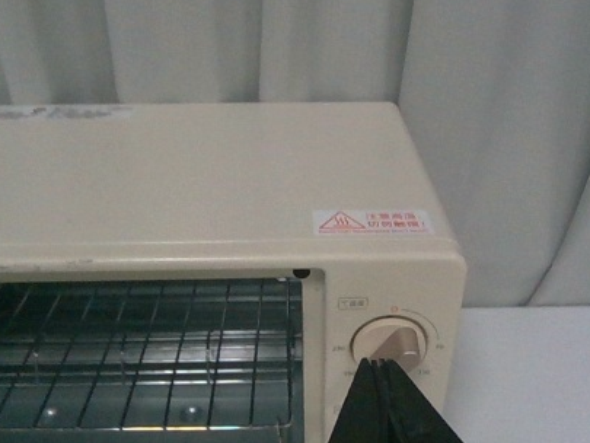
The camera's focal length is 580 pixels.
Q: From the camera, how far is pixel <357, 45>? Answer in a sentence.
A: The photo places pixel <357, 45> at a depth of 40 cm.
Q: Is pixel <529, 197> at a shallower depth than pixel <373, 263>? (yes/no)
A: no
Q: I'd like the distance from the camera to pixel <121, 53>. Answer in a sentence.
A: Looking through the camera, pixel <121, 53> is about 39 cm away.
Q: Depth reading at pixel <175, 2>? Answer in a sentence.
A: The range from the camera to pixel <175, 2> is 37 cm.
Q: How far is pixel <175, 2> located from pixel <529, 197>? Answer in a sentence.
A: The distance of pixel <175, 2> from pixel <529, 197> is about 30 cm.
